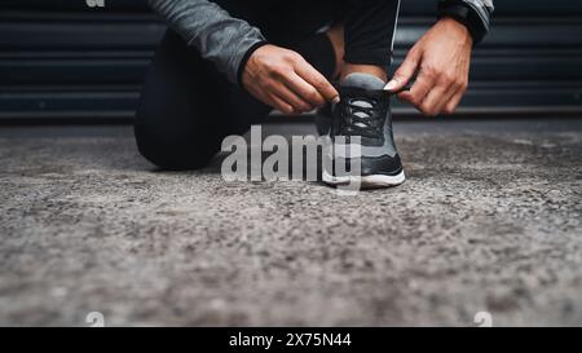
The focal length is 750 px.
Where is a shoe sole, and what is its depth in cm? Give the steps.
Position in the image: (365, 180)
Edge pixels: (322, 179), (404, 180)
Span in pixels = sqrt((404 - 322)^2 + (180 - 179)^2) = 82 px
True span ≈ 10.3 cm
Depth = focal length * true span / span in pixels = 750 * 10.3 / 82 = 94.2 cm
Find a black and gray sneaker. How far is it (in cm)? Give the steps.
Position in the image: (364, 133)
Edge pixels: (358, 74), (367, 188)
Span in pixels = sqrt((367 - 358)^2 + (188 - 74)^2) = 114 px
True span ≈ 14.8 cm
Depth = focal length * true span / span in pixels = 750 * 14.8 / 114 = 97.4 cm
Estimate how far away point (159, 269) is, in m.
0.716
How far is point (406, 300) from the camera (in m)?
0.667
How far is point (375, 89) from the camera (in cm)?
97.0
